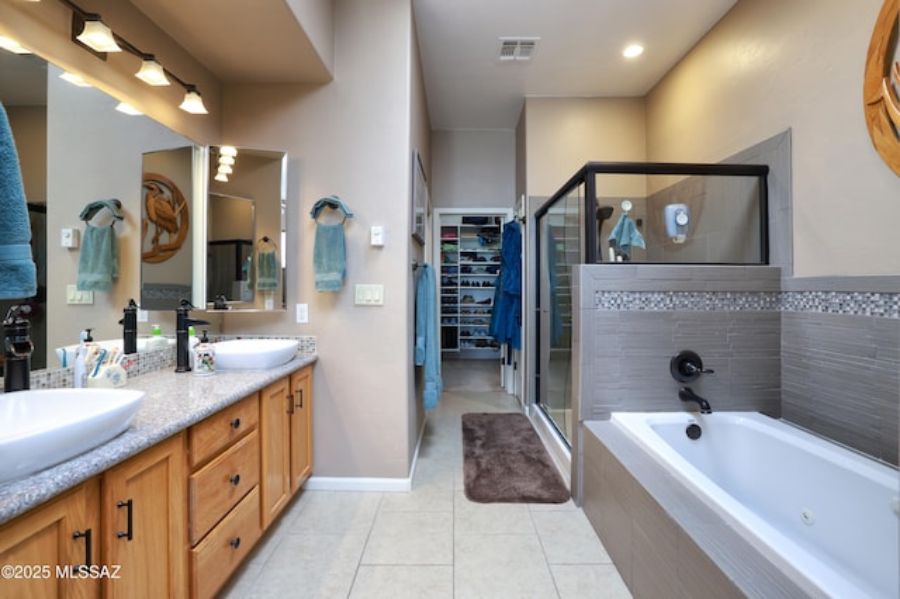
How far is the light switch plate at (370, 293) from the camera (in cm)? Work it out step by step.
Edge pixels: (353, 294), (384, 294)
Real span: about 17.4 cm
Span in pixels = 384 - 353 = 31 px
Focal length: about 370 px
Depth = focal length * real span / span in pixels = 370 * 17.4 / 31 = 207.7 cm
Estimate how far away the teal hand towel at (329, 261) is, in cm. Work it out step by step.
Edge pixels: (329, 223), (329, 291)
Real span: about 38.2 cm
Span in pixels = 291 - 223 = 68 px
Depth = focal length * real span / span in pixels = 370 * 38.2 / 68 = 207.9 cm
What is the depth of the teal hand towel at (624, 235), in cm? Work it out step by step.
Edge pixels: (622, 212), (644, 249)
Real span: about 26.0 cm
Span in pixels = sqrt((644 - 622)^2 + (249 - 212)^2) = 43 px
Depth = focal length * real span / span in pixels = 370 * 26.0 / 43 = 223.7 cm
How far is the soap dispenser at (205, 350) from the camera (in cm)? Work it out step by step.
Edge pixels: (203, 330), (206, 375)
Real span: about 20.1 cm
Span in pixels = sqrt((206 - 203)^2 + (375 - 330)^2) = 45 px
Depth = focal length * real span / span in pixels = 370 * 20.1 / 45 = 165.3 cm
